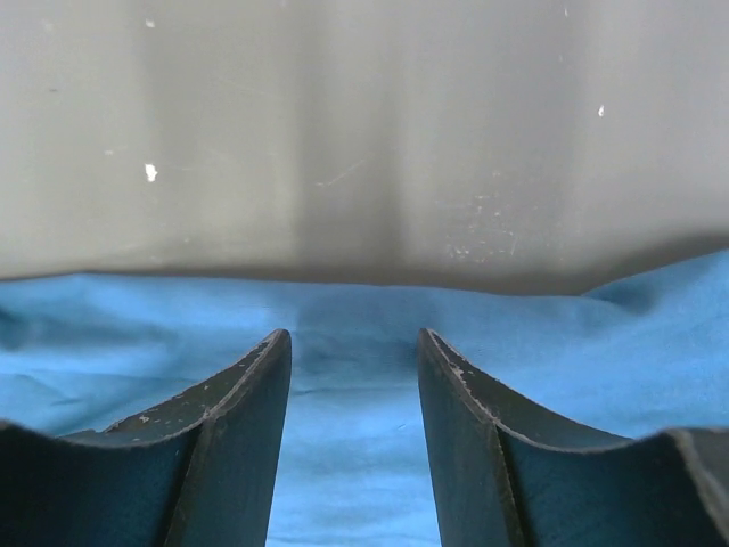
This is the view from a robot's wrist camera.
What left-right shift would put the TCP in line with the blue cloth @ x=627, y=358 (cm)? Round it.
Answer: Right: 11 cm
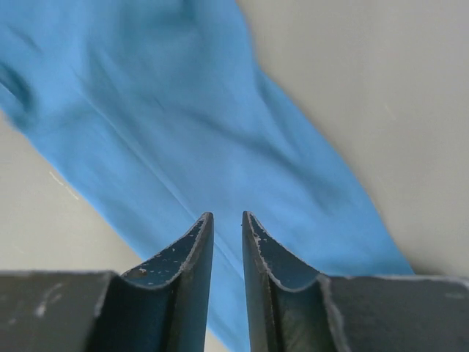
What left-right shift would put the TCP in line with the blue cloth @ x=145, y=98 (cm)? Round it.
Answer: Left: 8 cm
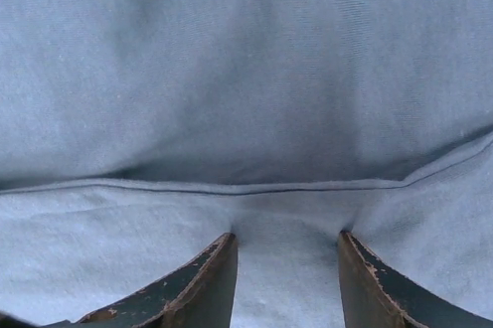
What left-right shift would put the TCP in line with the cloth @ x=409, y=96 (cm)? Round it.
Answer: Right: 4 cm
